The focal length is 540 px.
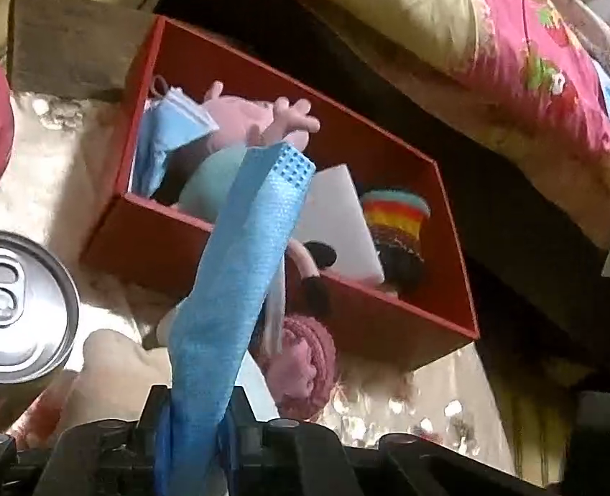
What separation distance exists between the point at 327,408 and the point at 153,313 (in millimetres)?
138

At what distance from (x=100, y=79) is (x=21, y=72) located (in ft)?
0.217

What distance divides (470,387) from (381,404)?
13.0cm

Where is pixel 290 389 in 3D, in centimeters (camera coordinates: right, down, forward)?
(-0.7, 8.0, 29.7)

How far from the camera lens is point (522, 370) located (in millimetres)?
1122

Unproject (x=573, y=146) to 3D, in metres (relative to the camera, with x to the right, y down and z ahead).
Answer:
(0.359, -0.134, 0.638)

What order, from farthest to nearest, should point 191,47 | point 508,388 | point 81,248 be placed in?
1. point 508,388
2. point 191,47
3. point 81,248

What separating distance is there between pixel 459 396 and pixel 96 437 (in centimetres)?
42.0

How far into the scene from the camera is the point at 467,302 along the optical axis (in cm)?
40.9

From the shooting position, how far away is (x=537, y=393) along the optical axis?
3.681 feet

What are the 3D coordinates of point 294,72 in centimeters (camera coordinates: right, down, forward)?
(-0.7, -20.1, 59.7)

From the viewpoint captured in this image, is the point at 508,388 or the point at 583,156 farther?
the point at 508,388

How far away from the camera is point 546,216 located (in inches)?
29.17

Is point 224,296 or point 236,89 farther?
point 236,89

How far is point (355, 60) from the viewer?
1.912 feet

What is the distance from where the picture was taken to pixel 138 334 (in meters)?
0.297

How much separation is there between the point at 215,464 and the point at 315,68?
538mm

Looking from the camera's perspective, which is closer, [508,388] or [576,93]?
[576,93]

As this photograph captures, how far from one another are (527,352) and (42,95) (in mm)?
1143

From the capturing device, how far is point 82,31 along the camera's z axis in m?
0.414

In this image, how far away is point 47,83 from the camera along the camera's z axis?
1.174 feet

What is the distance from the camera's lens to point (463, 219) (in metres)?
0.758

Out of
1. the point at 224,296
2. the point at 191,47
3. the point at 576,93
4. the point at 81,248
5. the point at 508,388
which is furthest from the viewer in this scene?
the point at 508,388
